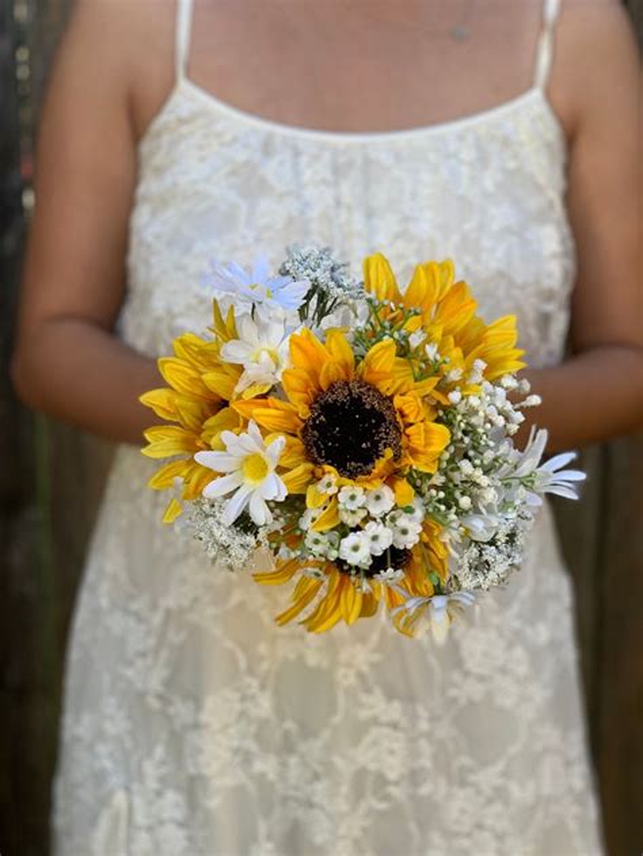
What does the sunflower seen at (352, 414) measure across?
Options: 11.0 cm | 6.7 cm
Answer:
11.0 cm
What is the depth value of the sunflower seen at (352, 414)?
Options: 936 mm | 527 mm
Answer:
936 mm
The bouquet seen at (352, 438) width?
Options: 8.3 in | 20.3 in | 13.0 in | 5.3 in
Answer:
8.3 in
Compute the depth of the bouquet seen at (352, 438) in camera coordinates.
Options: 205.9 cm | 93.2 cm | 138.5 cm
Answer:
93.2 cm
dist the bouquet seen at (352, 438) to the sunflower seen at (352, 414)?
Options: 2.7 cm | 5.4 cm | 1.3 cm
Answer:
1.3 cm
